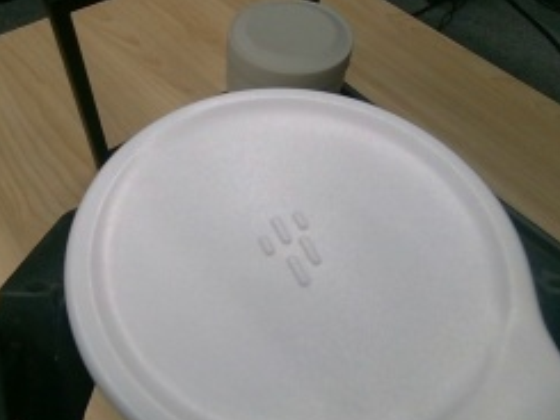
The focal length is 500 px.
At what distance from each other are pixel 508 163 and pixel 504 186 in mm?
26

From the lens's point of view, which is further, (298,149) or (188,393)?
(298,149)

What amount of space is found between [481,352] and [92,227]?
5.7 centimetres

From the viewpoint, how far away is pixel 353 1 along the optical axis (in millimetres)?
521

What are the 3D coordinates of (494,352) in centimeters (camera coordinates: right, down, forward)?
(2.7, 1.8, 6.8)

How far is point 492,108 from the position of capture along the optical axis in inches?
17.37

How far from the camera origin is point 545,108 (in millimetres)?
448

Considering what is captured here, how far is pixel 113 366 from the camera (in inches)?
2.45

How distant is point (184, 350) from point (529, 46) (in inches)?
70.74

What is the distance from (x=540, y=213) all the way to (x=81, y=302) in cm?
37.7

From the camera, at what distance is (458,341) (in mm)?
68

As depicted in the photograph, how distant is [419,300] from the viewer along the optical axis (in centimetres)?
7.1

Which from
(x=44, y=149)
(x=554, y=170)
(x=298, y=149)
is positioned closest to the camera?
(x=298, y=149)

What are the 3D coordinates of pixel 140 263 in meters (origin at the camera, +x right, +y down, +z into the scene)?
(-0.020, 0.008, 0.070)

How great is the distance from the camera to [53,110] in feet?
1.266

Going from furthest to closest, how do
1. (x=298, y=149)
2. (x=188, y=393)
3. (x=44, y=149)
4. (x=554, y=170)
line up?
(x=554, y=170), (x=44, y=149), (x=298, y=149), (x=188, y=393)

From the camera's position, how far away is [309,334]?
0.067 metres

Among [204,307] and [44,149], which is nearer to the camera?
[204,307]

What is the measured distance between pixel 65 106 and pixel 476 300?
0.390m

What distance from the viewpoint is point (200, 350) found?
0.064 meters

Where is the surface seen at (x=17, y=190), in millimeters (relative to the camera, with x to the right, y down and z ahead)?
(-189, -14, 336)

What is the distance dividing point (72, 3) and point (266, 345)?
249 mm
